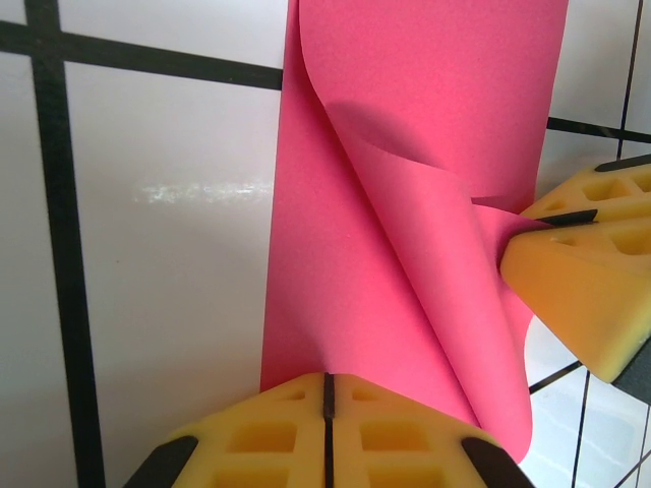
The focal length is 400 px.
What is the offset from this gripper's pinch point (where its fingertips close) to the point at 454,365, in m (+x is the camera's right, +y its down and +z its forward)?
(0.036, 0.000, 0.020)

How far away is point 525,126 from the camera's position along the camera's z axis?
0.413 ft

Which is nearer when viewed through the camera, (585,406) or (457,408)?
(457,408)

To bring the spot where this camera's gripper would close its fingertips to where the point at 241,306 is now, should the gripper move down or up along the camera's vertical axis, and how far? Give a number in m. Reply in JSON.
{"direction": "up", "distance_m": 0.022}

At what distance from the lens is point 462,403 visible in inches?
4.97

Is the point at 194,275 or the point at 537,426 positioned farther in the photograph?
the point at 537,426

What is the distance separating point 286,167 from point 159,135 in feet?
0.081

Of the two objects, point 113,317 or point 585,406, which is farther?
point 585,406

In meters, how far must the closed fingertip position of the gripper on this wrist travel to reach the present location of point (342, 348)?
0.011

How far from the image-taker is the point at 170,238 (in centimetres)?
7.0

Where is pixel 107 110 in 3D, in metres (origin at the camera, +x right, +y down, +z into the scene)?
(-0.033, -0.021, 0.062)

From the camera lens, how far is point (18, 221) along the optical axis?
0.058 metres

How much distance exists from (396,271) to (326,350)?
26 mm

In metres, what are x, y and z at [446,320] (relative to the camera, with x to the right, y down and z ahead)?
(0.031, 0.019, 0.102)

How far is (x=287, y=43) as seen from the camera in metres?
0.077

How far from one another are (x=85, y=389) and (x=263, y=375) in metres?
0.033

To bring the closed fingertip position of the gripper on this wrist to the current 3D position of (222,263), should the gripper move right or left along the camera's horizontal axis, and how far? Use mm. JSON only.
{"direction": "left", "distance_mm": 21}

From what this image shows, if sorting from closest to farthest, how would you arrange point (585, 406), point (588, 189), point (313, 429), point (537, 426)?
point (313, 429)
point (588, 189)
point (537, 426)
point (585, 406)

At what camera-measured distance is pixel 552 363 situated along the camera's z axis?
0.536 feet

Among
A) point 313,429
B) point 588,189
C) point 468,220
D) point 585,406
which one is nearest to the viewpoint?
point 313,429

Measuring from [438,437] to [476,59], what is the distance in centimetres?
9.5

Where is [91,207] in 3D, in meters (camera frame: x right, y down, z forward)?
(-0.036, -0.006, 0.063)

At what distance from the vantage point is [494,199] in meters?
0.123

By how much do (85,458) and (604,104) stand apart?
19.5 centimetres

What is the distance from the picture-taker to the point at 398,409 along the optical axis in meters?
0.073

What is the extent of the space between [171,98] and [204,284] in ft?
0.108

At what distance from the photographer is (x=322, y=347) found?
9.3 cm
